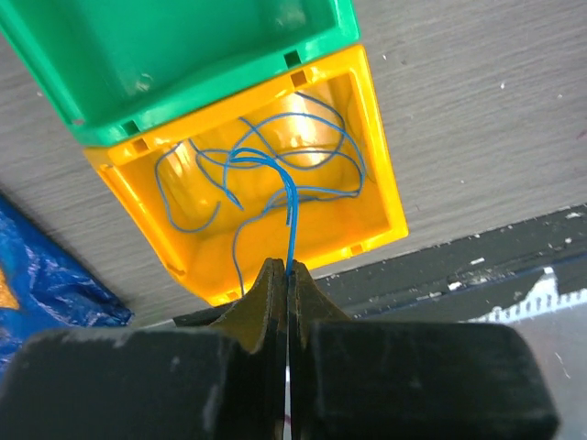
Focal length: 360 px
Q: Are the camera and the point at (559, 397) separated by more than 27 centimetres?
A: Yes.
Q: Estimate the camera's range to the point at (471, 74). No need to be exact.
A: Somewhere near 26 centimetres.
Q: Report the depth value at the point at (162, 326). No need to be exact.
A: It's roughly 35 centimetres from the lens.
